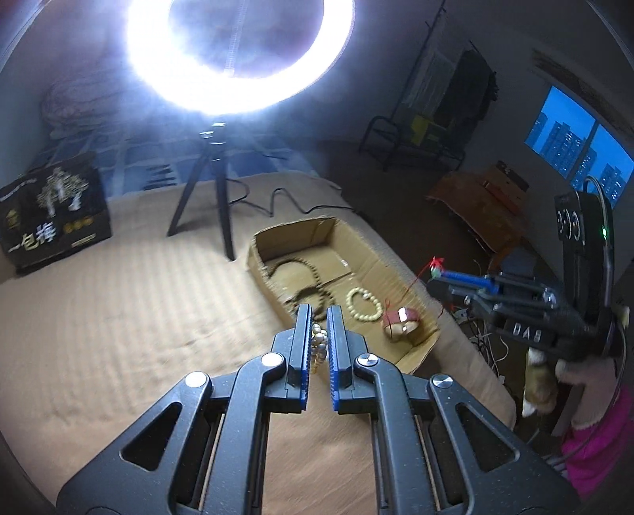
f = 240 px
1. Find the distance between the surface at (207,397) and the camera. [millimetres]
61
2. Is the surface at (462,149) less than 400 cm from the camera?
yes
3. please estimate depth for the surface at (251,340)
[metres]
0.283
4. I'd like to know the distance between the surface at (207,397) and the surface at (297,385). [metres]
0.030
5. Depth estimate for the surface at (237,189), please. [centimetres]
49.4
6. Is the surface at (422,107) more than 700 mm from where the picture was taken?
yes
